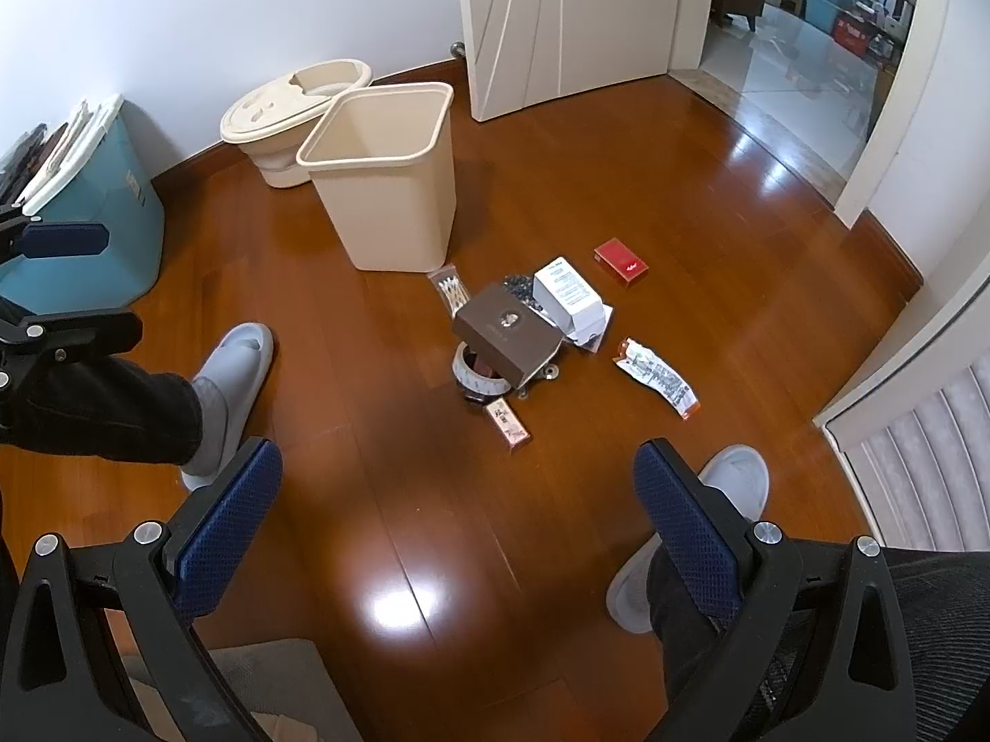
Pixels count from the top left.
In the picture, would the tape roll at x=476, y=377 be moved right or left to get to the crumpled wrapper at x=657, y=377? right
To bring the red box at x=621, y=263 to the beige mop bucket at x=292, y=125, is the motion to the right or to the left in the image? left
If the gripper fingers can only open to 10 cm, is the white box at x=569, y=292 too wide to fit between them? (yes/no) no
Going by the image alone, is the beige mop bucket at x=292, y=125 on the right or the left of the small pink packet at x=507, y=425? left
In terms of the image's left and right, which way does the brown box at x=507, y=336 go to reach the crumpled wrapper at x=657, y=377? right
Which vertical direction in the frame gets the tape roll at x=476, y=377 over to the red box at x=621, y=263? up
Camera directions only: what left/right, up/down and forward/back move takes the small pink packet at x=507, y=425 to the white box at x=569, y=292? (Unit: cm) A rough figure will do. 8 right, then 18 up, then 1 forward
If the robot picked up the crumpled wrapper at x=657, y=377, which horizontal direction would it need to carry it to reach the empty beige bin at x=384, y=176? left
